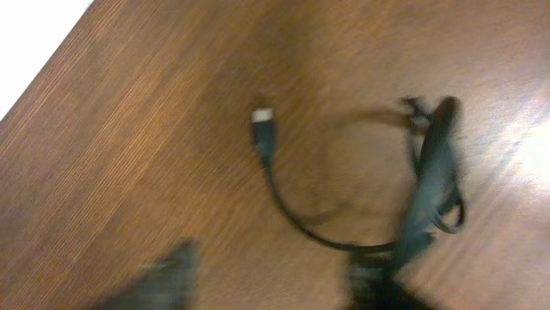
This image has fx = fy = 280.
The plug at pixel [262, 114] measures 1.9 centimeters across.
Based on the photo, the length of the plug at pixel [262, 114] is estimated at 5.3 centimeters.
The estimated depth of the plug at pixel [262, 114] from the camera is 25.5 centimeters.
